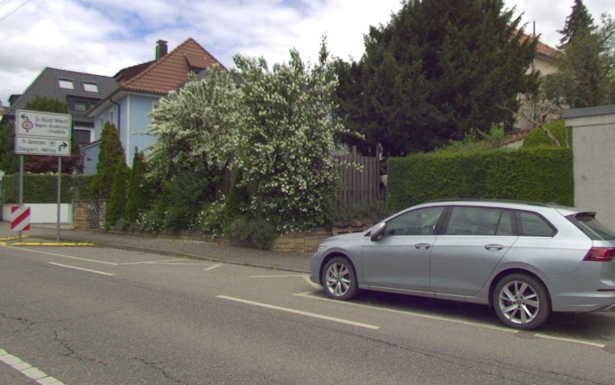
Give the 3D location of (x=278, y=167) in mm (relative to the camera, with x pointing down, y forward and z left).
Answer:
(-686, 13882, 777)

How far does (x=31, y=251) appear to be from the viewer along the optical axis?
1506 centimetres

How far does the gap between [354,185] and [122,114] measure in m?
21.5

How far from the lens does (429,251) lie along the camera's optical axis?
6097 millimetres

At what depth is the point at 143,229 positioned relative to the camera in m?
18.0

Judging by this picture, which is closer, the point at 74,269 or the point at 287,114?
the point at 74,269

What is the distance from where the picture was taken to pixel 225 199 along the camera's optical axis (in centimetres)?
1586

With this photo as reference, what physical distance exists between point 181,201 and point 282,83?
5.52 meters

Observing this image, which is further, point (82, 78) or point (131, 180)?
point (82, 78)

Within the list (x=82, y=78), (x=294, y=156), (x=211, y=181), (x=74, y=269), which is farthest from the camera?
(x=82, y=78)

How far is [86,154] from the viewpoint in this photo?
1400 inches

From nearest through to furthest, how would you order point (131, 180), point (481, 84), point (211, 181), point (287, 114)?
point (287, 114)
point (481, 84)
point (211, 181)
point (131, 180)

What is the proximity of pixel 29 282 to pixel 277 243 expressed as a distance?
19.5 feet

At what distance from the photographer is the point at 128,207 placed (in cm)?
1871

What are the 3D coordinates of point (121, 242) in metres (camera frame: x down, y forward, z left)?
(1.58, 16.84, 6.00)

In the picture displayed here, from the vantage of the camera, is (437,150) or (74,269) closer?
(74,269)

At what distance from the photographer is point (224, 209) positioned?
1521 centimetres

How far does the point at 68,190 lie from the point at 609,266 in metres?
29.1

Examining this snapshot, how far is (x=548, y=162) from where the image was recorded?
332 inches

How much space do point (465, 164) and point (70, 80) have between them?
150 feet

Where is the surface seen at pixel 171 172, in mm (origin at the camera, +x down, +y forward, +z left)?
(-679, 17440, 4617)

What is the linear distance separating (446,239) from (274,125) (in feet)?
25.5

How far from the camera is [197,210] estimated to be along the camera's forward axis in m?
16.3
